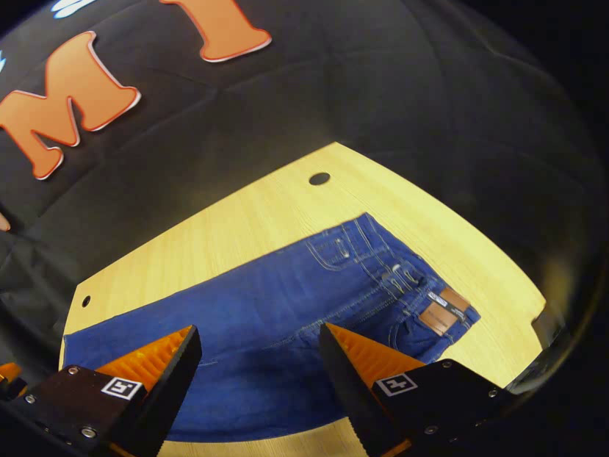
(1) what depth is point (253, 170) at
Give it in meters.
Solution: 0.51m.
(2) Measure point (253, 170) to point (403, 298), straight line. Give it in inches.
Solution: 17in.
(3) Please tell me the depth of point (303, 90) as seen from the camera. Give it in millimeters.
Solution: 413mm.
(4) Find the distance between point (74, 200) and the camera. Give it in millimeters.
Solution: 321mm.
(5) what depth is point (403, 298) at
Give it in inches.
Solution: 10in.
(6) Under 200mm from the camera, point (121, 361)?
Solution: Yes.
